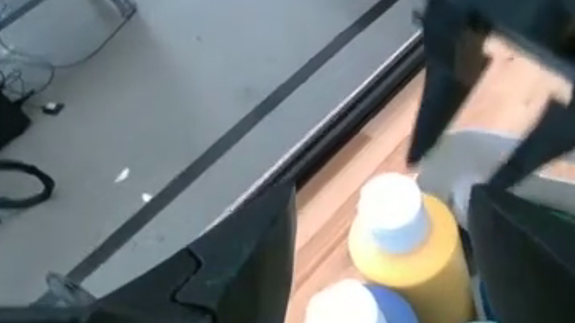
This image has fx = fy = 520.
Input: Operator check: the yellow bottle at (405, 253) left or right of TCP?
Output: right
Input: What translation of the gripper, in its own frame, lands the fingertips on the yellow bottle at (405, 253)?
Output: right by 0.018 m; down by 0.072 m; forward by 0.091 m
